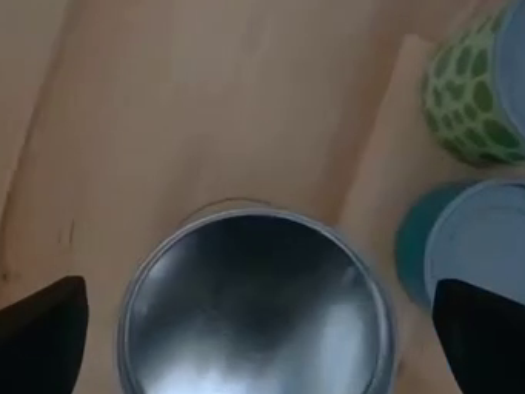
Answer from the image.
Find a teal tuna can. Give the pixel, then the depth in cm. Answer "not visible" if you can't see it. column 502, row 245, 19.2 centimetres
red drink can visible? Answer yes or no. no
